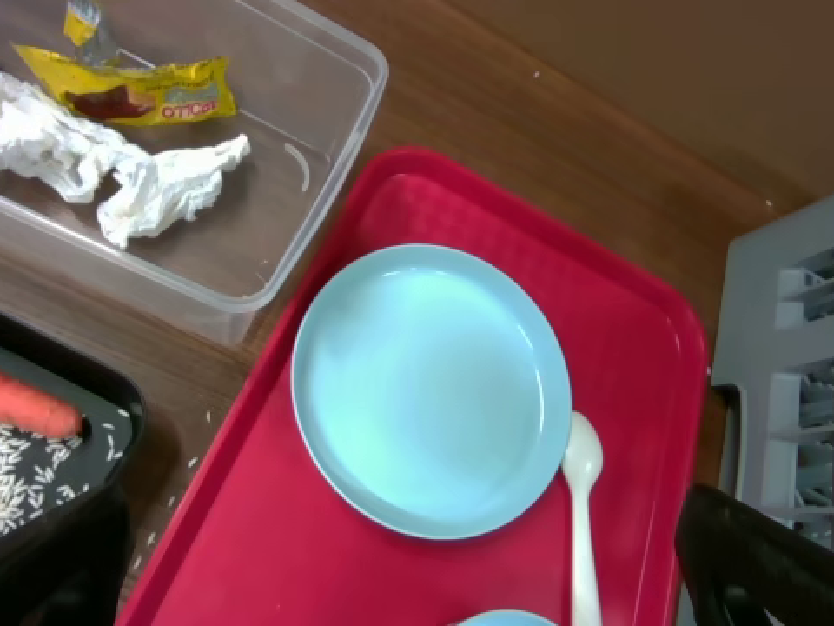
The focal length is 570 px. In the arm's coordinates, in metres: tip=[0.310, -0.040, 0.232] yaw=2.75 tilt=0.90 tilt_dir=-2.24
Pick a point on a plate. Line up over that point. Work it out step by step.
Plate: pixel (433, 383)
Spot straight below the gripper: (262, 537)
Offset right in the picture ≈ 0.100 m
Offset up in the picture ≈ 0.096 m
Picture right, in the arm's axes = (cos(yaw), sin(yaw)) = (cos(2.75), sin(2.75)) = (-0.924, 0.382)
Picture up, in the arm's axes = (-sin(yaw), cos(yaw)) = (-0.382, -0.924)
Move = offset right * picture right + offset up * picture up = 0.100 * (-0.924, 0.382) + 0.096 * (-0.382, -0.924) = (-0.129, -0.051) m
New position = tip + move = (0.310, -0.040) + (-0.129, -0.051) = (0.181, -0.091) m
Length of the move = sqrt((-0.129)^2 + (-0.051)^2) = 0.139 m
Lined up before the move (within 0.02 m)? 0.139 >= 0.02, so no
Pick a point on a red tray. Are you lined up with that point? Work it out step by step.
Red tray: pixel (271, 557)
Spot straight below the gripper: (262, 537)
Offset right in the picture ≈ 0.006 m
Offset up in the picture ≈ -0.009 m
Picture right, in the arm's axes = (cos(yaw), sin(yaw)) = (cos(2.75), sin(2.75)) = (-0.924, 0.382)
Picture up, in the arm's axes = (-sin(yaw), cos(yaw)) = (-0.382, -0.924)
Move = offset right * picture right + offset up * picture up = 0.006 * (-0.924, 0.382) + (-0.009) * (-0.382, -0.924) = (-0.002, 0.011) m
New position = tip + move = (0.310, -0.040) + (-0.002, 0.011) = (0.308, -0.029) m
Length of the move = sqrt((-0.002)^2 + 0.011^2) = 0.011 m
Lined up (within 0.02 m)? 0.011 < 0.02, so yes
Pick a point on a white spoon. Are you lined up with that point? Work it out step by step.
White spoon: pixel (584, 459)
Spot straight below the gripper: (262, 537)
Offset right in the picture ≈ 0.204 m
Offset up in the picture ≈ 0.051 m
Picture right, in the arm's axes = (cos(yaw), sin(yaw)) = (cos(2.75), sin(2.75)) = (-0.924, 0.382)
Picture up, in the arm's axes = (-sin(yaw), cos(yaw)) = (-0.382, -0.924)
Move = offset right * picture right + offset up * picture up = 0.204 * (-0.924, 0.382) + 0.051 * (-0.382, -0.924) = (-0.208, 0.031) m
New position = tip + move = (0.310, -0.040) + (-0.208, 0.031) = (0.102, -0.009) m
Length of the move = sqrt((-0.208)^2 + 0.031^2) = 0.210 m
Lined up (within 0.02 m)? 0.210 >= 0.02, so no
